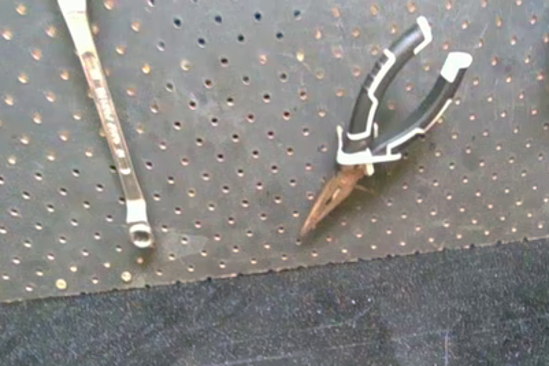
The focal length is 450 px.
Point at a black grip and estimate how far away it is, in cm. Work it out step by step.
Pixel: (390, 143)
Opposite edges: (385, 153), (470, 55)
Apparent size = sqrt((470 - 385)^2 + (153 - 55)^2) = 130 px
True size: about 8.0 cm
Depth = focal length * true size / apparent size = 450 * 8.0 / 130 = 27.7 cm
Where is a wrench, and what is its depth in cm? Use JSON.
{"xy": [81, 41], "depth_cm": 26.7}
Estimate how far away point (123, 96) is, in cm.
29.8
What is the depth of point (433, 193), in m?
0.367
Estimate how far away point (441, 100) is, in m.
0.288
